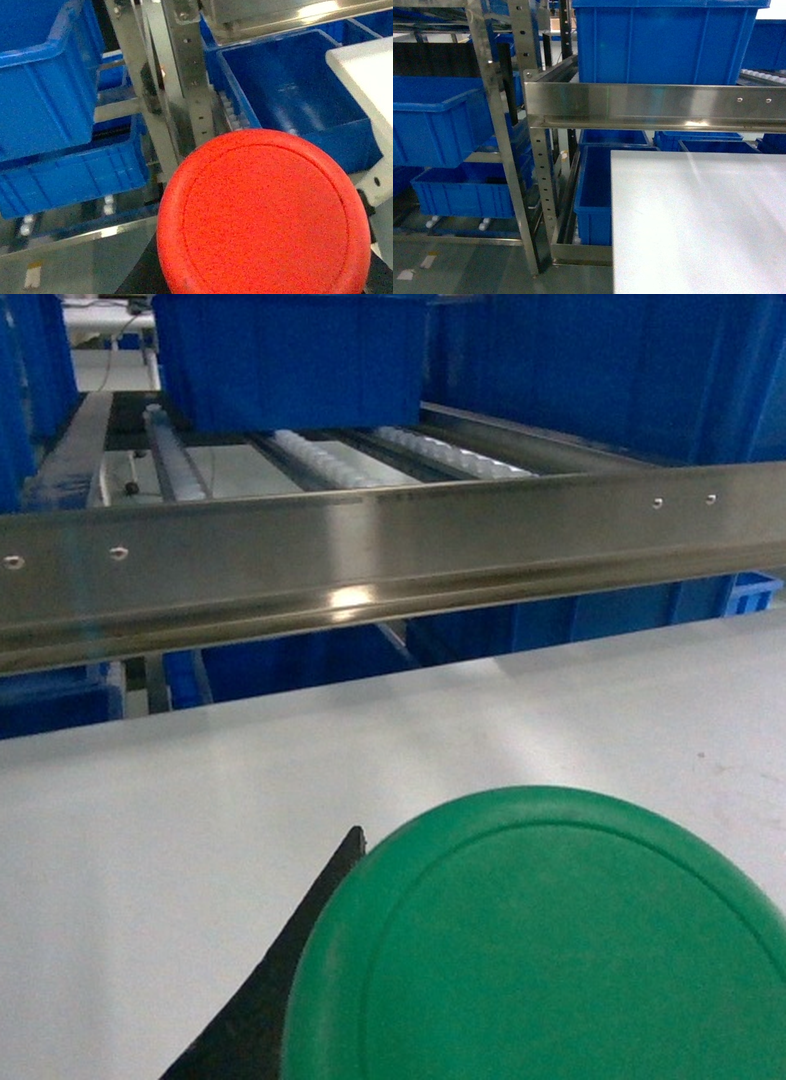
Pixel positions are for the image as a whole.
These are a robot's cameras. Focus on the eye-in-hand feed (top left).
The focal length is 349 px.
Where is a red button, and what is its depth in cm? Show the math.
Pixel: (264, 224)
Edges: (158, 221), (367, 221)
Apparent size = 367 - 158 = 209 px
True size ≈ 3.9 cm
Depth = focal length × true size / apparent size = 349 × 3.9 / 209 = 6.5 cm
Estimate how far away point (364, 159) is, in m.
0.809
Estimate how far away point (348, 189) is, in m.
0.065
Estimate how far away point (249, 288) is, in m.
0.062
